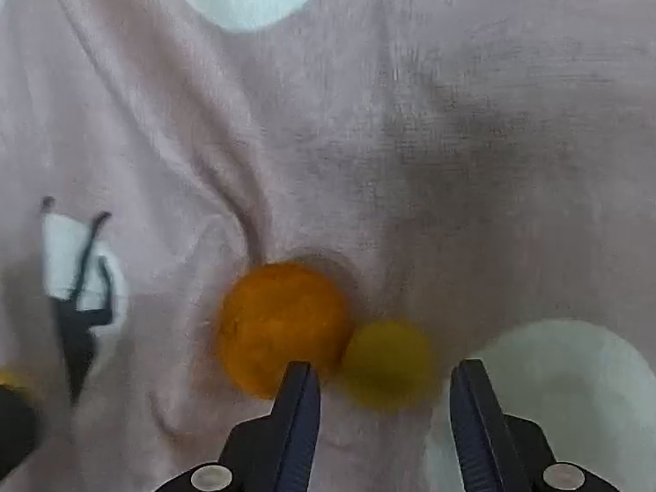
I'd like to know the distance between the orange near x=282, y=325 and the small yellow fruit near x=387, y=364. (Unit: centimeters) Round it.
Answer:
Approximately 3 cm.
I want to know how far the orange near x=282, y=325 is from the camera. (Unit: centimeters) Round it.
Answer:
Approximately 15 cm.
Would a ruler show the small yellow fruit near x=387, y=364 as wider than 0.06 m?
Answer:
No.
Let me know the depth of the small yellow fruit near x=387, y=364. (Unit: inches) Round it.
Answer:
Approximately 6 in.
